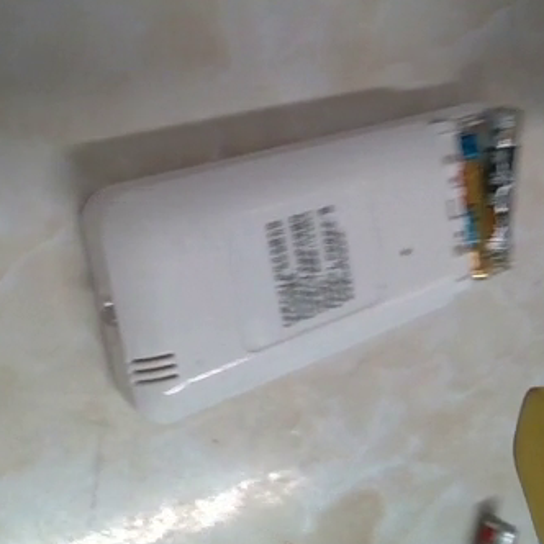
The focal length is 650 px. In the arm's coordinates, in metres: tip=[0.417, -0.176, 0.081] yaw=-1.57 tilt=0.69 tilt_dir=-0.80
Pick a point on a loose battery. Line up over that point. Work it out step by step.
Loose battery: pixel (492, 539)
Where the gripper would land: (131, 344)
Error right in the image ≈ 0.127 m
Error up in the image ≈ -0.082 m
Image right, in the arm's axes = (cos(yaw), sin(yaw)) = (cos(-1.57), sin(-1.57)) = (0.001, -1.000)
Image up, in the arm's axes = (-sin(yaw), cos(yaw)) = (1.000, 0.001)
Move = error right * image right + error up * image up = 0.127 * (0.001, -1.000) + (-0.082) * (1.000, 0.001) = (-0.082, -0.127) m
Goal = tip + move = (0.417, -0.176) + (-0.082, -0.127) = (0.335, -0.303) m
Distance to move = sqrt((-0.082)^2 + (-0.127)^2) = 0.151 m
Lined up before the move (within 0.02 m)? 0.151 >= 0.02, so no
